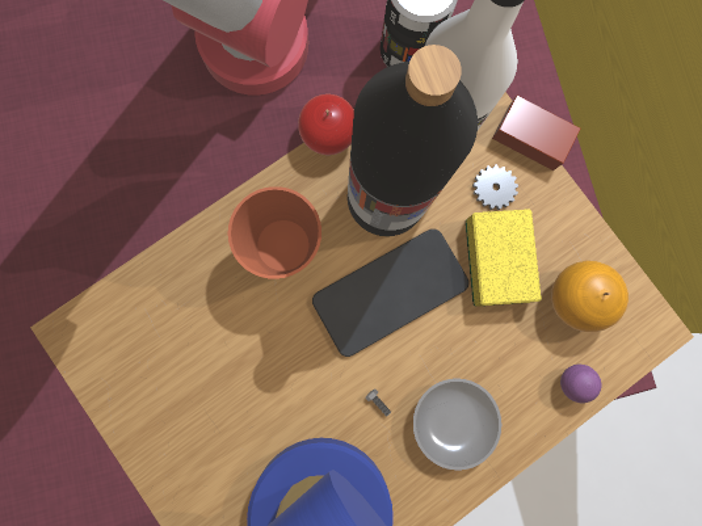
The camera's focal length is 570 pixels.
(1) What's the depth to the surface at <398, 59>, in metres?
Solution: About 0.610 metres.
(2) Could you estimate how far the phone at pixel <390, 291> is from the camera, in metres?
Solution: About 0.608 metres.
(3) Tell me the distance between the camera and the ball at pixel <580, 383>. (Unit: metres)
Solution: About 0.572 metres.
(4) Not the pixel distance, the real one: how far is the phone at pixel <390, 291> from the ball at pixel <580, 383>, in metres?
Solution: About 0.213 metres.
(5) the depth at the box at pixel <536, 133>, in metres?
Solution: About 0.610 metres.
